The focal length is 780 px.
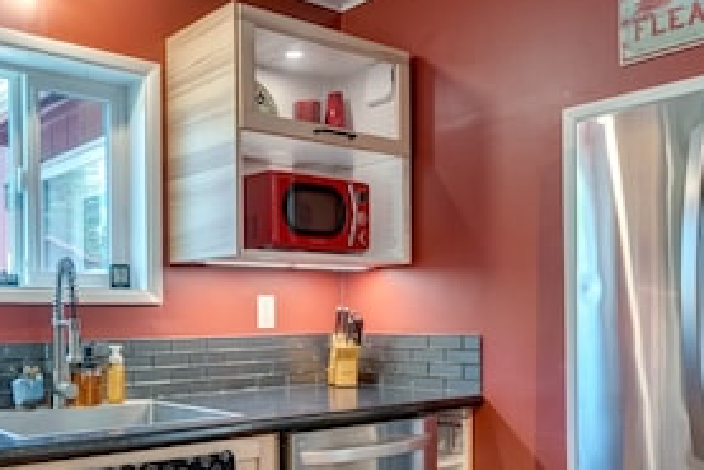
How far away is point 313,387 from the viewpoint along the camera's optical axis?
2.98 meters

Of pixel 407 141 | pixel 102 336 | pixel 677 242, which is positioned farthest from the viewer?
pixel 407 141

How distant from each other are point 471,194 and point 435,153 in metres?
0.23

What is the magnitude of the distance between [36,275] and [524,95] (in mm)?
1715

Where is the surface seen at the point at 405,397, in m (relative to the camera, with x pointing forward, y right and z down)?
(2.62, 0.17, 0.55)

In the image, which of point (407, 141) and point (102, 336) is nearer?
point (102, 336)

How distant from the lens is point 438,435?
2.66 metres

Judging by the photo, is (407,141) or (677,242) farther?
(407,141)

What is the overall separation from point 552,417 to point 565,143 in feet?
2.81

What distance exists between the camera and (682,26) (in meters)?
2.39

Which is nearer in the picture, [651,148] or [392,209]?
[651,148]

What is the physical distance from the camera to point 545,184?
8.66 ft

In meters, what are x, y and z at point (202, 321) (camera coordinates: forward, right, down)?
(2.79, -0.55, 0.32)

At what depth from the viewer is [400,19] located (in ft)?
10.4

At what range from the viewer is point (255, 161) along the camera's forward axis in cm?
291

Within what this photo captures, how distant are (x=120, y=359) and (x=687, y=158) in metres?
1.72

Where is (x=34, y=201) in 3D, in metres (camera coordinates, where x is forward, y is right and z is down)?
(2.49, -1.05, -0.11)

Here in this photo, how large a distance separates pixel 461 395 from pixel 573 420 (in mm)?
386

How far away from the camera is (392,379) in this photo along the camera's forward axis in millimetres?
3045

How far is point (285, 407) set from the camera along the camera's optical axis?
7.51ft

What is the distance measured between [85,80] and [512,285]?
1612 mm

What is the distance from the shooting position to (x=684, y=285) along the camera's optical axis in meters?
2.07

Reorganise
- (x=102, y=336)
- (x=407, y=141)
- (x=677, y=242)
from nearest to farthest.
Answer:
(x=677, y=242), (x=102, y=336), (x=407, y=141)
